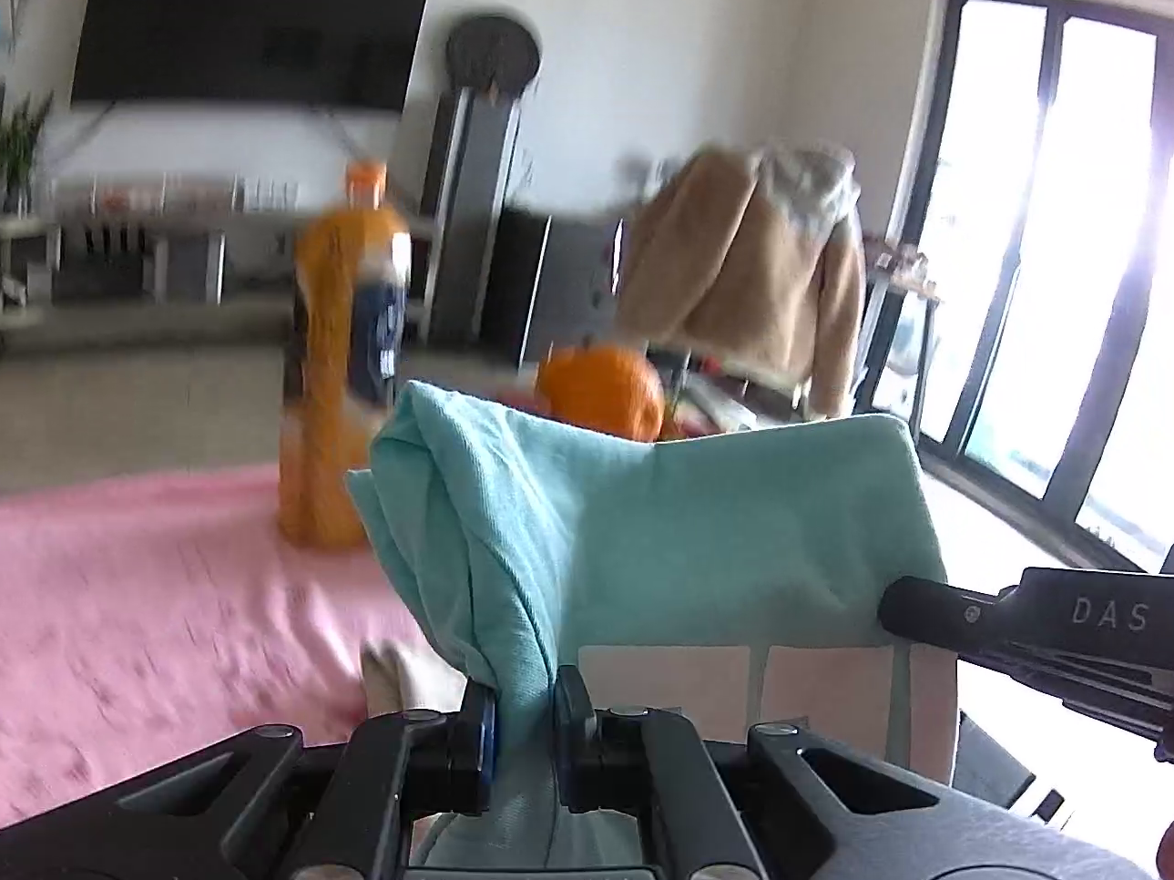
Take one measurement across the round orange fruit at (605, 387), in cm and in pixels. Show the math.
Real span ≈ 10.5 cm
Edges: (537, 371), (666, 402)
Apparent span = sqrt((666 - 537)^2 + (402 - 371)^2) = 133 px
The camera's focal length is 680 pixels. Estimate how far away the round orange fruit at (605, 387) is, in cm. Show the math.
Depth = focal length * real span / apparent span = 680 * 10.5 / 133 = 53.7 cm
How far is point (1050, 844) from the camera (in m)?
0.053
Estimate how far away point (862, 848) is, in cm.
6.0
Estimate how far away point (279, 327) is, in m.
2.206
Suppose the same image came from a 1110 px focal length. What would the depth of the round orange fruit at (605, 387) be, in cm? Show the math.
Depth = focal length * real span / apparent span = 1110 * 10.5 / 133 = 87.6 cm
